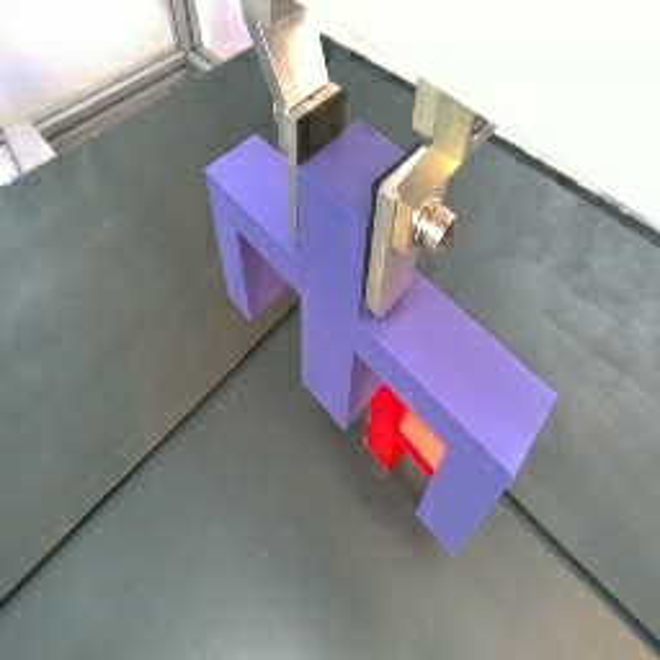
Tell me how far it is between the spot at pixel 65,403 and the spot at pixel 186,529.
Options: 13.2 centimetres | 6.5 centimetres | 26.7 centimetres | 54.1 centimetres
13.2 centimetres
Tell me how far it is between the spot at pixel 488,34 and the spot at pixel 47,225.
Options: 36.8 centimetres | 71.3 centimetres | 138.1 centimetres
36.8 centimetres
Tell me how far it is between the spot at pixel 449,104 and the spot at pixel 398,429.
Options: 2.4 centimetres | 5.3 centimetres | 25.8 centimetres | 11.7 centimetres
25.8 centimetres
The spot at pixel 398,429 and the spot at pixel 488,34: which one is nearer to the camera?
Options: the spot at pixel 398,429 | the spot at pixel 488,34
the spot at pixel 488,34
